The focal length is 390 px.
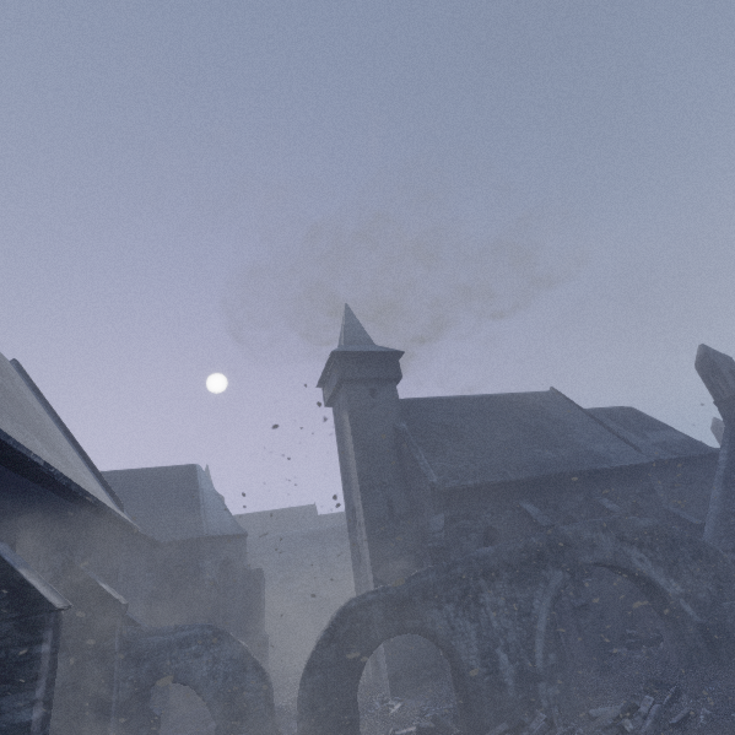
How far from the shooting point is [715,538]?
58.5ft

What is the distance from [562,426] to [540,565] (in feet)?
41.5

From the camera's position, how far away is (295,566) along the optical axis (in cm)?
3707

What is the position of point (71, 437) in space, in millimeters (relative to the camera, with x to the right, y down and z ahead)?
(-10595, 2545, 14326)

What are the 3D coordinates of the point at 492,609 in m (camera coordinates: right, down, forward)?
(3.76, 7.24, 11.82)

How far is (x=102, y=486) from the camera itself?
13.7 meters

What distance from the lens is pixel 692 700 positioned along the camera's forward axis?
35.4ft

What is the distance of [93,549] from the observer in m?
10.5

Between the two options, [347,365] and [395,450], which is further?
[347,365]

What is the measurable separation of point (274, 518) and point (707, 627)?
47976mm

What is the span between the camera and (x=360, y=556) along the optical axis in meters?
18.9

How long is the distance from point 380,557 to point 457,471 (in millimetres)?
5116

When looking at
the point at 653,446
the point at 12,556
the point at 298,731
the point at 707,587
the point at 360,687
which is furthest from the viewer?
the point at 653,446

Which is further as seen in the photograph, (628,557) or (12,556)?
(628,557)

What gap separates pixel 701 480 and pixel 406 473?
17366mm

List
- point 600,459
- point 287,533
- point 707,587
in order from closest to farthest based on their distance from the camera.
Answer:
1. point 707,587
2. point 600,459
3. point 287,533

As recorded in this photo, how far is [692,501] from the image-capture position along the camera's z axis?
70.2ft

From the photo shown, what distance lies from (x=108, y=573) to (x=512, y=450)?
57.4ft

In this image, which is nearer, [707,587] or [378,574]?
[707,587]

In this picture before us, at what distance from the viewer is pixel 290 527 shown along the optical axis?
5183 centimetres

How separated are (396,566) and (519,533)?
563 cm

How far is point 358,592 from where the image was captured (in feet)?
62.9

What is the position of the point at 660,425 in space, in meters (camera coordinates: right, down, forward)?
(19.68, 3.93, 26.08)
